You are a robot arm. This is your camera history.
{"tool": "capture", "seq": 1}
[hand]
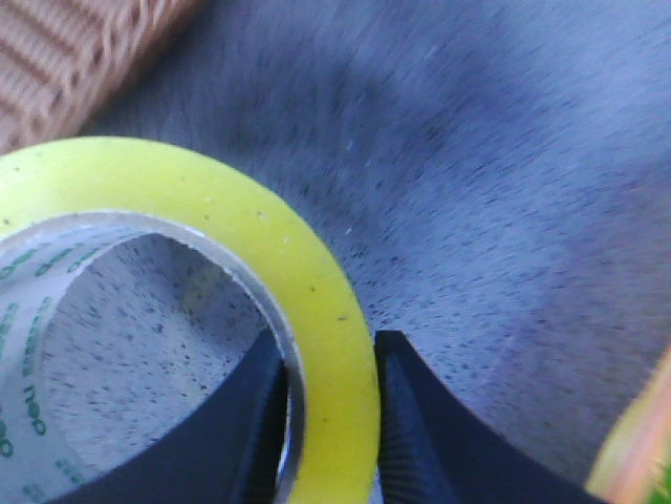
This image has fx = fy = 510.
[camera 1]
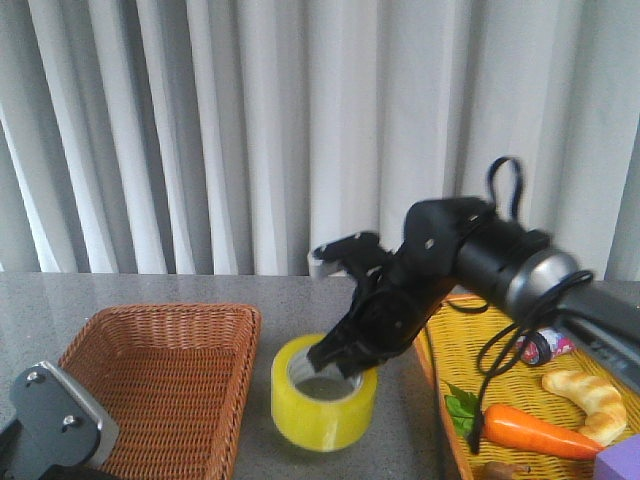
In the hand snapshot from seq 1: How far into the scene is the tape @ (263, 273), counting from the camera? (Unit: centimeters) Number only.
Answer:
9.7
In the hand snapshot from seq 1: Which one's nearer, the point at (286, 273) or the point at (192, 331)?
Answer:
point at (286, 273)
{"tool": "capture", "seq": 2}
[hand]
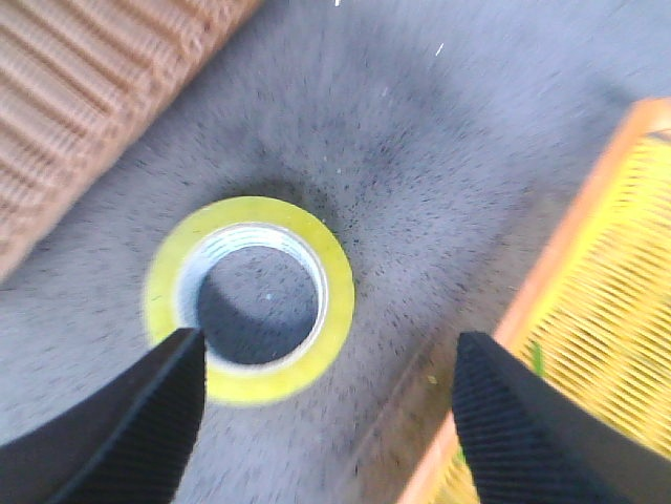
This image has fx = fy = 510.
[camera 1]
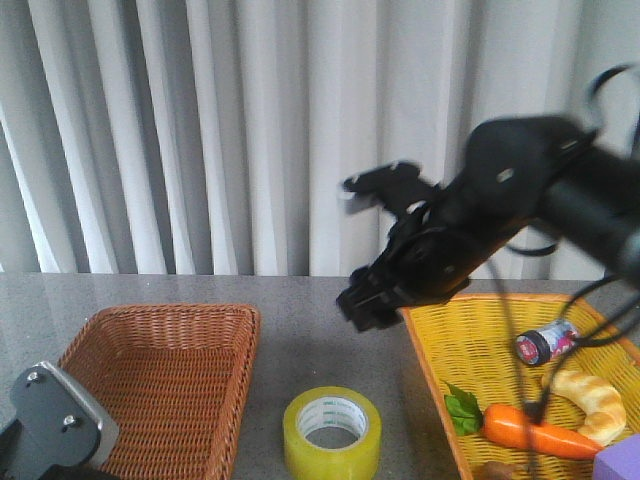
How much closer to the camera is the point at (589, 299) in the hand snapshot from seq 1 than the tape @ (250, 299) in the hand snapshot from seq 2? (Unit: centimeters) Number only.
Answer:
7.5
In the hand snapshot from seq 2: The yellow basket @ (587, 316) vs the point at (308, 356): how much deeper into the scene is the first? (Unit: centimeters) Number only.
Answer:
5.2
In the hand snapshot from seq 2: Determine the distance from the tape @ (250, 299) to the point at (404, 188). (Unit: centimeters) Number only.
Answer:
12.2
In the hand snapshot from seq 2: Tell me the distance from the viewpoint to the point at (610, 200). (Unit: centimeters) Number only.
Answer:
29.6
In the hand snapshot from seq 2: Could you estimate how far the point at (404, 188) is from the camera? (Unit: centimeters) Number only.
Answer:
33.7
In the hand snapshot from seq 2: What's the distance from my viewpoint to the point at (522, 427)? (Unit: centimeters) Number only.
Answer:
8.5
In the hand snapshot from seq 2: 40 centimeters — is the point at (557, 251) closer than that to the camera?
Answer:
yep
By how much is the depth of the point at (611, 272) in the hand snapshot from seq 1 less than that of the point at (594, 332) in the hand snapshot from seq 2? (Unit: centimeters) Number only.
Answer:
7.7
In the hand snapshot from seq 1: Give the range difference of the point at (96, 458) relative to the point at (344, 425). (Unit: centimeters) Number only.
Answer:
13.4
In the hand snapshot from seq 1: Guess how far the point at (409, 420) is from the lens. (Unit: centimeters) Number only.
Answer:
8.2
